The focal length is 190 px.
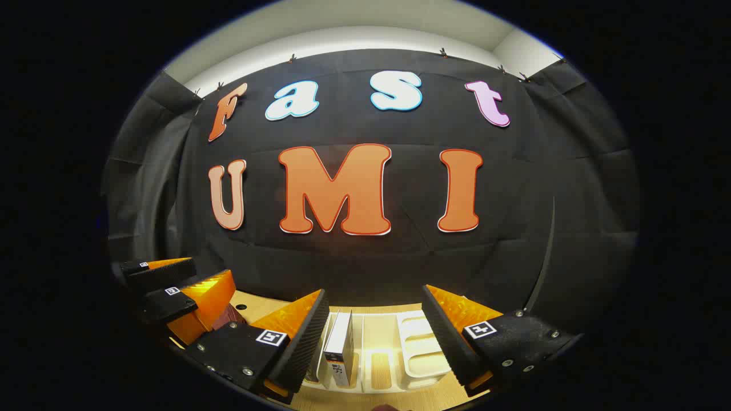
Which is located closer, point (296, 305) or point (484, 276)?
point (296, 305)

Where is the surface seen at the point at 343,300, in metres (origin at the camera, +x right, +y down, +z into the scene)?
(-0.091, 0.395, 0.630)

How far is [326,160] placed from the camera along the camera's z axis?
51.2 centimetres

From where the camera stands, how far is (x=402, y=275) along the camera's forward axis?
1.872 feet

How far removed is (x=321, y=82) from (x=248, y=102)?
33.0cm

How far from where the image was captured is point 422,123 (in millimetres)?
492

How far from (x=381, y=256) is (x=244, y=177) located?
56.0 centimetres

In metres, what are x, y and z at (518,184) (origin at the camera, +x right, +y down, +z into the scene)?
(0.548, -0.109, 0.491)

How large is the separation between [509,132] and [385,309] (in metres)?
0.918

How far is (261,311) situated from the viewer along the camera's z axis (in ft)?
1.777

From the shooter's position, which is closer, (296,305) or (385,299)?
(296,305)

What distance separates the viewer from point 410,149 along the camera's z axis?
1.634ft

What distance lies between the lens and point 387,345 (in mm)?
359

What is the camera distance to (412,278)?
57.3 centimetres

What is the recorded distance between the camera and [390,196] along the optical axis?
0.512m

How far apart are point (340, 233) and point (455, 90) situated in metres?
0.707

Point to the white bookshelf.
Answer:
(422, 348)
